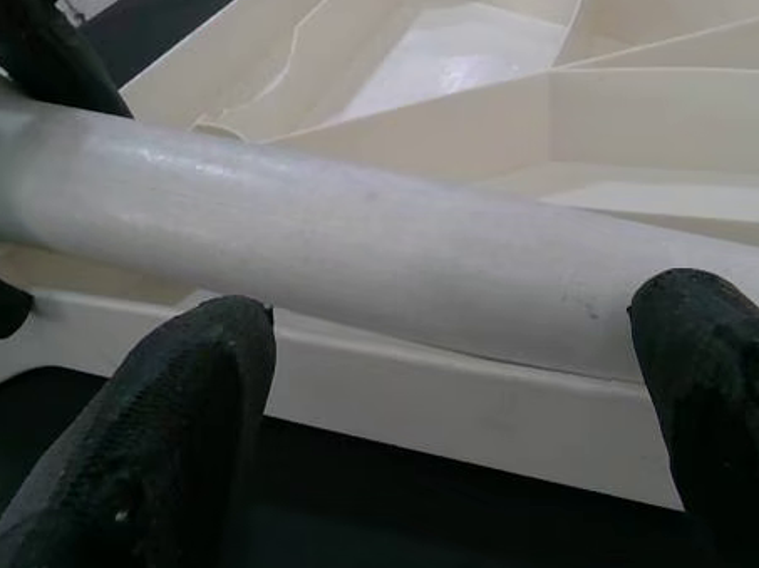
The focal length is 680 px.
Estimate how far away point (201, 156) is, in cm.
14.8
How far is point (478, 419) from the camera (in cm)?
13.1
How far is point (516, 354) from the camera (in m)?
0.12
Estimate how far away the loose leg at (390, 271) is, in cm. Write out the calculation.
True size ≈ 3.1 cm
Edges: (377, 331), (412, 178)
Size in the image = √((412 − 377)² + (331 − 178)²) = 157 px
Distance from the camera = focal length × true size / size in the image = 680 × 3.1 / 157 = 13.4 cm
